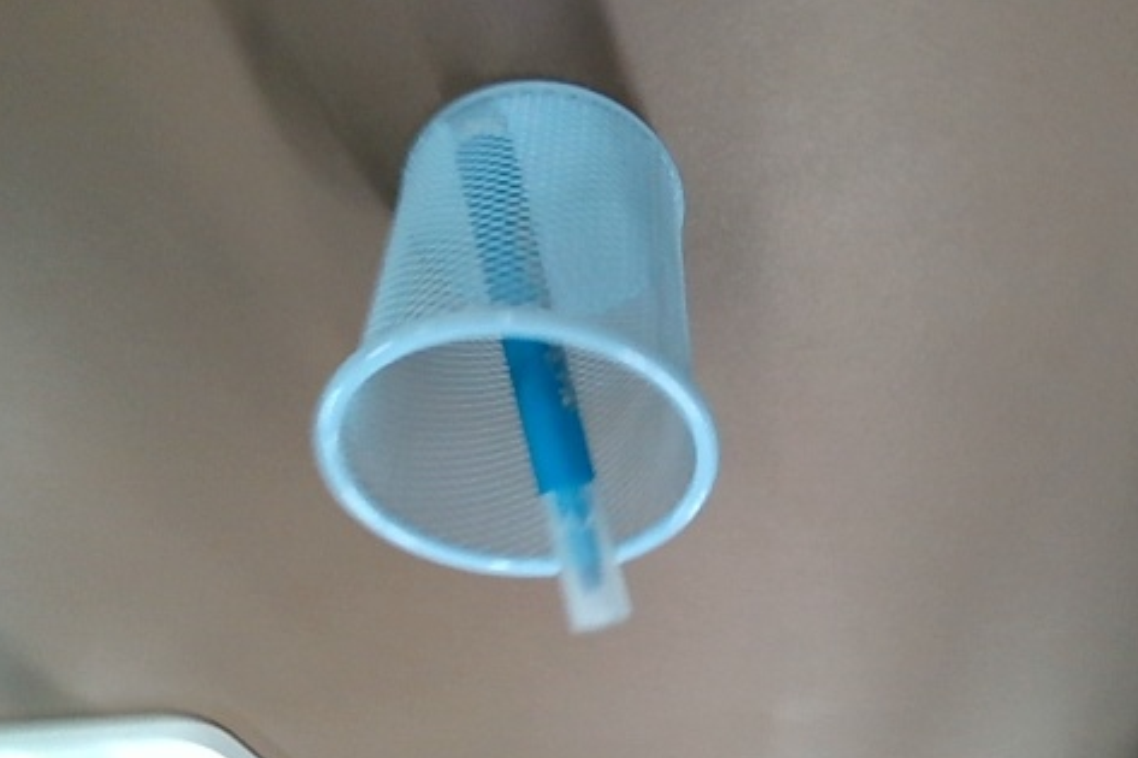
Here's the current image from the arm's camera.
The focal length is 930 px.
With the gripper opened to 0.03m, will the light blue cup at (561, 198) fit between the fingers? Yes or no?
No

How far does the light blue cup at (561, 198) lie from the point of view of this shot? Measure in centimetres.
About 21cm

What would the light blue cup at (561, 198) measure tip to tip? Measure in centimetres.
About 13cm

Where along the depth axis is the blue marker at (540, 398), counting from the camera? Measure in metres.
About 0.23m

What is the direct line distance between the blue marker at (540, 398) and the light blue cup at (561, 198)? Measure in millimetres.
About 48mm

